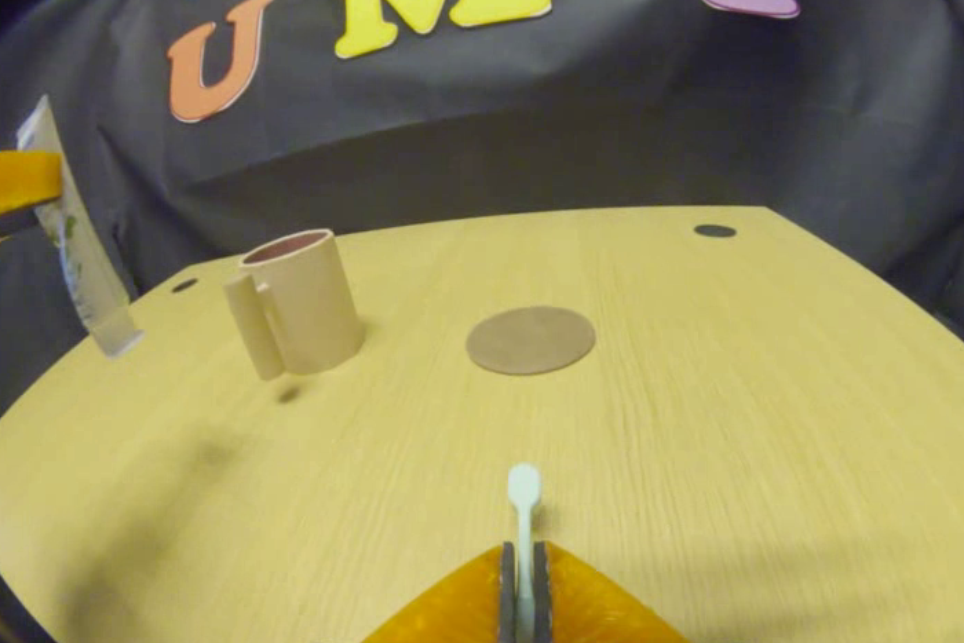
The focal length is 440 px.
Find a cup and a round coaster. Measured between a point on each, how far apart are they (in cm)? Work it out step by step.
Cup: pixel (288, 296), depth ≈ 27.2 cm
Round coaster: pixel (526, 342), depth ≈ 32.0 cm
Offset across the image ≈ 16.9 cm
Depth offset = 32.0 - 27.2 = 4.8 cm
Distance = √(offset across the image² + depth offset²) = √(16.9² + 4.8²) = 17.6 cm
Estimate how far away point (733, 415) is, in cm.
22.4
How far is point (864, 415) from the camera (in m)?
0.20
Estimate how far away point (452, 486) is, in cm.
20.1
